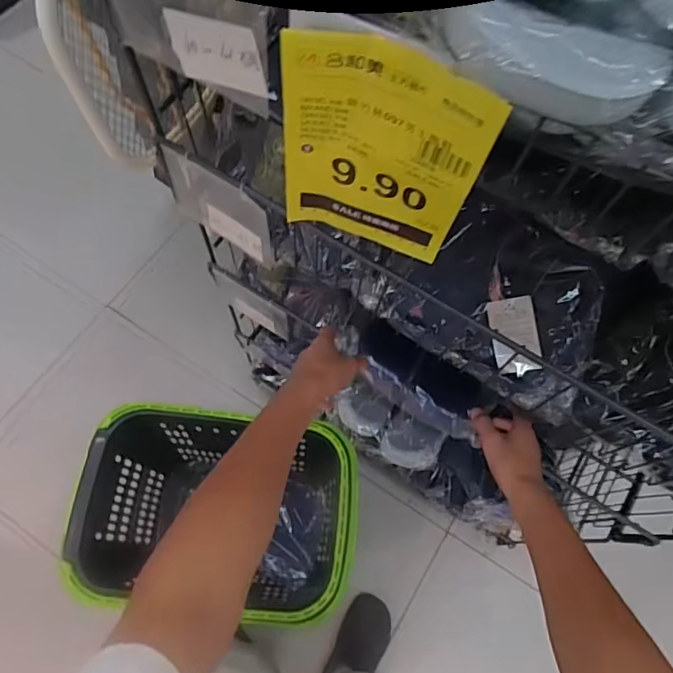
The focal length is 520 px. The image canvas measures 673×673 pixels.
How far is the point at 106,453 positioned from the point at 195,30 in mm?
873

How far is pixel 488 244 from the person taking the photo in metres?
0.555

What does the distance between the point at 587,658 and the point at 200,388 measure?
1.686 metres

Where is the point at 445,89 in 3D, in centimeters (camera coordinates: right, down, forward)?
(6.3, -14.3, 30.2)

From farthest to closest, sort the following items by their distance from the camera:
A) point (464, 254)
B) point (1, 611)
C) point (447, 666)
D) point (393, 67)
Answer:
1. point (1, 611)
2. point (447, 666)
3. point (464, 254)
4. point (393, 67)

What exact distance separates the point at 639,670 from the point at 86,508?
0.941m

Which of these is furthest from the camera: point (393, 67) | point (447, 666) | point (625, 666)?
point (447, 666)

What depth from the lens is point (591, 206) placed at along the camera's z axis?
0.479 meters

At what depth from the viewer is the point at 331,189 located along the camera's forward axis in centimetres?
42.9

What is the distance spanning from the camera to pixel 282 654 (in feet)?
4.232

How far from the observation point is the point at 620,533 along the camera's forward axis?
0.840 meters

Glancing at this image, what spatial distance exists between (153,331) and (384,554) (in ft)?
3.550

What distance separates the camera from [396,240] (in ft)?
1.522

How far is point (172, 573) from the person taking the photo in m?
0.338

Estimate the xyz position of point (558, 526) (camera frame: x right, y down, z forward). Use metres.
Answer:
(0.211, 0.181, 0.496)

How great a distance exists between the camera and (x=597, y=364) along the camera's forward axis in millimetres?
589

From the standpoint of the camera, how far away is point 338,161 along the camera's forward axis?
399 mm

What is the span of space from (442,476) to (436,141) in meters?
0.989

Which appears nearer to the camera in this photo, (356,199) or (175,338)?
(356,199)

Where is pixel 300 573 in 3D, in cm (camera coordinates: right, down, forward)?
(-7.4, 49.1, 108.2)

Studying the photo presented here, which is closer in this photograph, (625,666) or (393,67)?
(393,67)

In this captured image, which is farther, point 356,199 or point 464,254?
point 464,254

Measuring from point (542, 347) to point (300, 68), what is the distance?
415 millimetres
